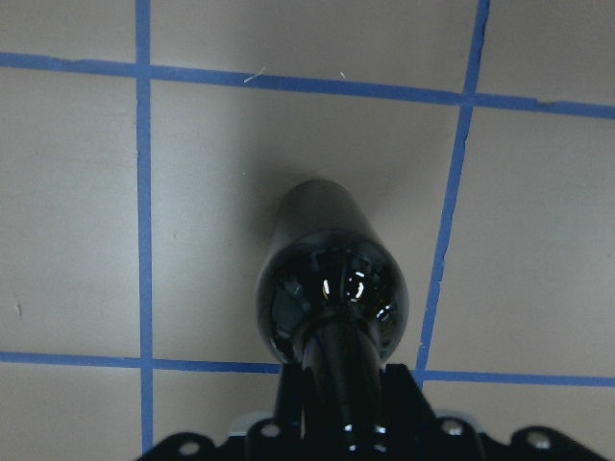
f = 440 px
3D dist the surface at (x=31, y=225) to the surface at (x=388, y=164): 11.2 inches
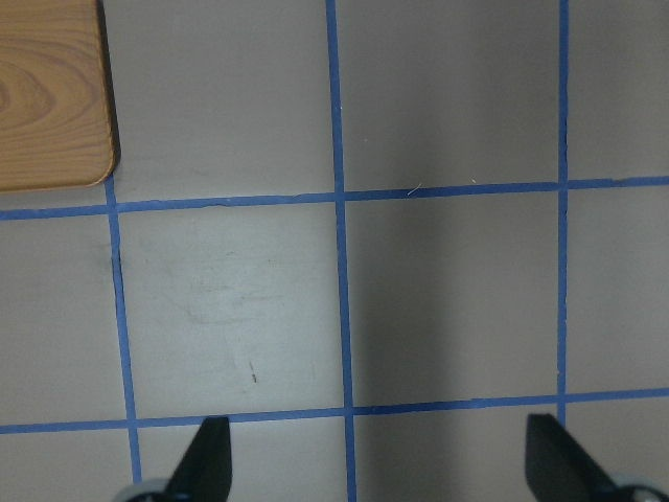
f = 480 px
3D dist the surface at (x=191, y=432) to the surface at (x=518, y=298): 15.5 inches
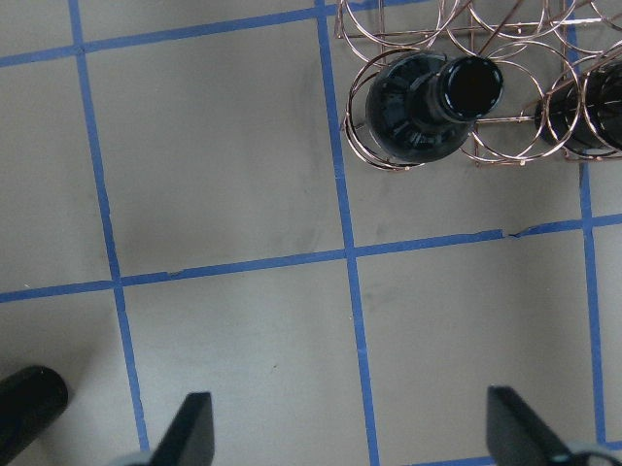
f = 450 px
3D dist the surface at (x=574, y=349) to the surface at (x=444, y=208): 7.8 inches
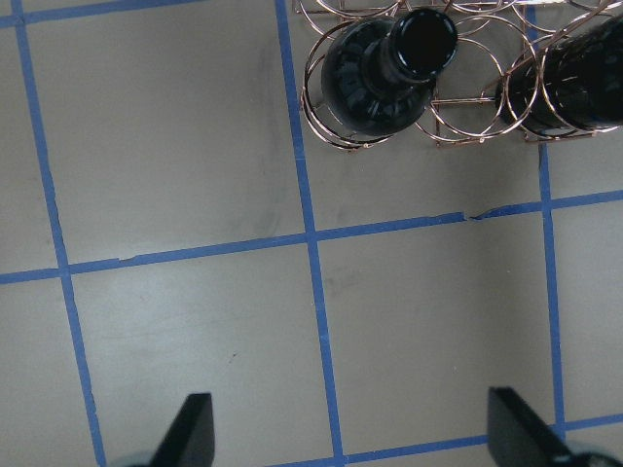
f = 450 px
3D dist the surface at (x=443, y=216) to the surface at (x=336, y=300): 5.3 inches
